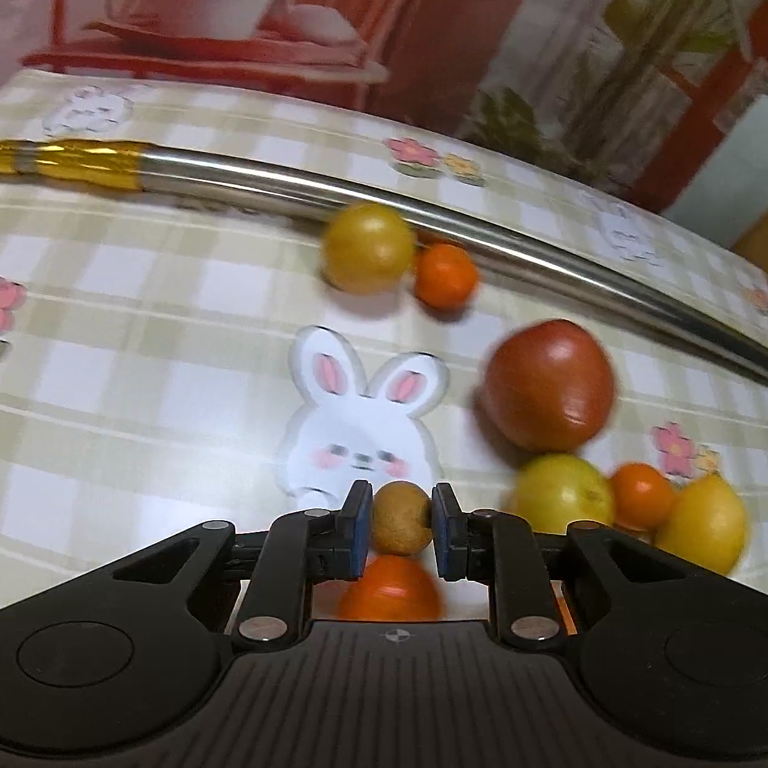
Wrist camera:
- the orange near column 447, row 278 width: 3.4 centimeters
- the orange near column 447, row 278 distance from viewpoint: 23.5 centimeters
